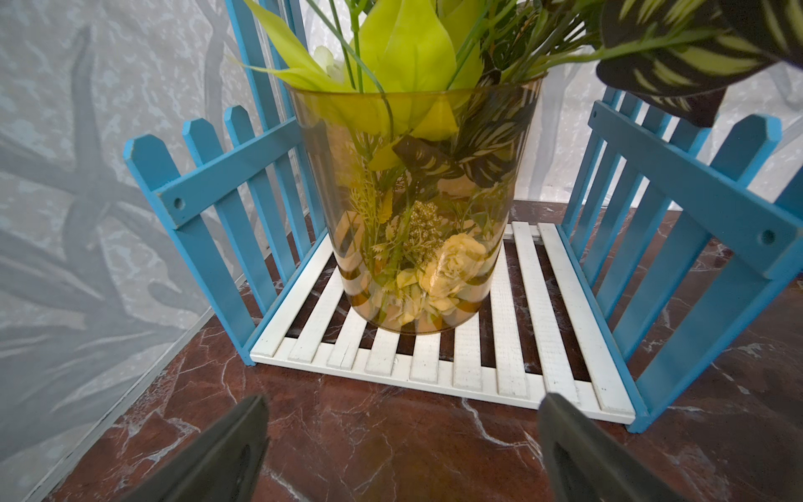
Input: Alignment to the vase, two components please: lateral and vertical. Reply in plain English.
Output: It needs 11 millimetres right and 25 millimetres up.
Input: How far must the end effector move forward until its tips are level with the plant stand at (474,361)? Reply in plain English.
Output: 89 millimetres ahead.
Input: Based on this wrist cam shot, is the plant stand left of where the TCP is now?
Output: no
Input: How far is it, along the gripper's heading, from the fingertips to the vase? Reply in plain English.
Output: Looks like 102 millimetres.
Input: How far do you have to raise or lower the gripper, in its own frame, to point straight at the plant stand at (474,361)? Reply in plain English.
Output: Go 75 millimetres down.
